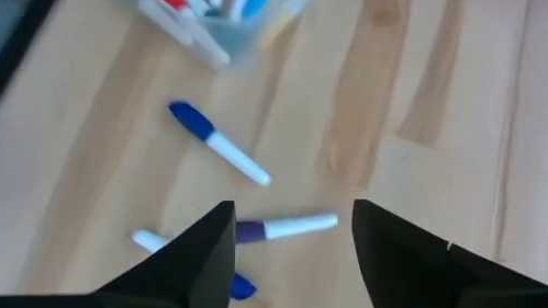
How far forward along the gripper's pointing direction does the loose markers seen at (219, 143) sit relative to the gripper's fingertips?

14.3 cm.

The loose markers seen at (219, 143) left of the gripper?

Yep.

